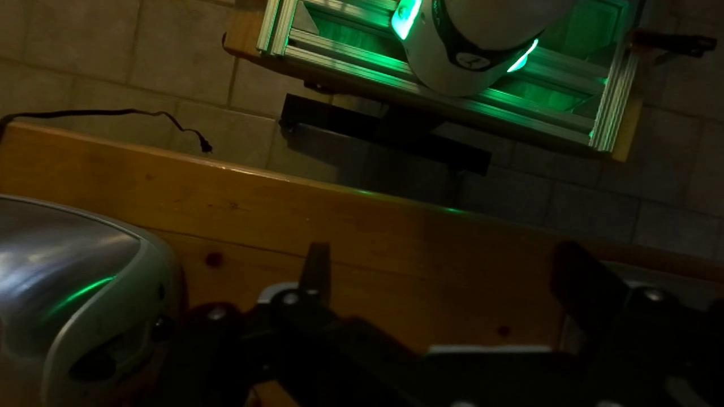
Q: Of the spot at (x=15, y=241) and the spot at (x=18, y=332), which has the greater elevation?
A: It's the spot at (x=18, y=332).
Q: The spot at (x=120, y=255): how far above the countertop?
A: It's 0.082 metres up.
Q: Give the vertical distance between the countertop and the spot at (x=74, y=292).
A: It's 0.139 metres up.
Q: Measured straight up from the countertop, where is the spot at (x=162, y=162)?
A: It's 0.000 metres up.
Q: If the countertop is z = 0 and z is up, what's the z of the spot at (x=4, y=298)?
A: Its height is 0.175 metres.
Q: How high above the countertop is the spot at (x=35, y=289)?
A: Its height is 0.160 metres.
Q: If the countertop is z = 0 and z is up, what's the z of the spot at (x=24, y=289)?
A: It's 0.165 metres up.
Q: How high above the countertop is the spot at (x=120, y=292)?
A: It's 0.115 metres up.
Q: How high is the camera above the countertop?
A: The camera is at 0.468 metres.
